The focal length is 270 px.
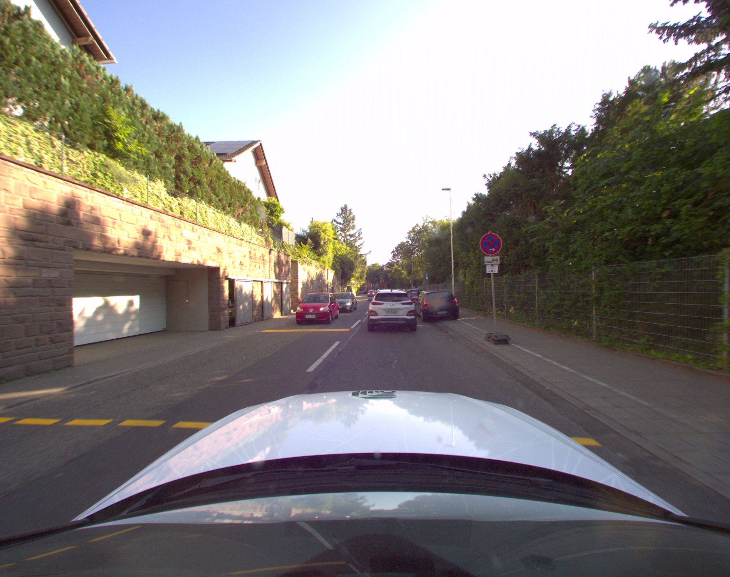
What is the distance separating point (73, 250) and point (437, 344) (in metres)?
8.68

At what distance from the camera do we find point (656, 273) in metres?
5.70

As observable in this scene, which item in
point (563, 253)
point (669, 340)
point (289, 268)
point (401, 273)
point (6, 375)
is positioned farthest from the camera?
point (401, 273)

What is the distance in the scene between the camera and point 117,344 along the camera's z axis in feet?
27.1

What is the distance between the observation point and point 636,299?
6.13 m

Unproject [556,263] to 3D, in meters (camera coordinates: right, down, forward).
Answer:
(5.73, -0.71, 8.40)

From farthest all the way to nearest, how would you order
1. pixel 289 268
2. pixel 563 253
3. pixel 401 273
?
pixel 401 273
pixel 289 268
pixel 563 253

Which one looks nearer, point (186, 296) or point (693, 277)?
point (693, 277)

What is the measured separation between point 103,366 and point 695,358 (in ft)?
36.7

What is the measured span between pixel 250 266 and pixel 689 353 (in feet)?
46.8

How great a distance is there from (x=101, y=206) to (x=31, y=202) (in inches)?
52.9

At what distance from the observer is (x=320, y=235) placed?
987 inches

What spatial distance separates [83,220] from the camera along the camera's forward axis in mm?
5978

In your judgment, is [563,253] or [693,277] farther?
[563,253]

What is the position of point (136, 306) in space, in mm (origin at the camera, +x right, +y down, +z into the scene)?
(-8402, 683, 9838)

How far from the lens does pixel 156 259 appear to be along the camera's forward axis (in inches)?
313

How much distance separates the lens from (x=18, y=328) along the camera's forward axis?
193 inches

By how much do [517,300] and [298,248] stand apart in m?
18.9

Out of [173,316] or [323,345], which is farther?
[173,316]

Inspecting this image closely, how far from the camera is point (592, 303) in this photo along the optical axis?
6.82 metres

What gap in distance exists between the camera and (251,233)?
15479mm

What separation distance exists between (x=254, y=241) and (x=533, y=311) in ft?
42.0

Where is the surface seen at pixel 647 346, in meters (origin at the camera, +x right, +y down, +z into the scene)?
(5.54, 1.17, 5.46)
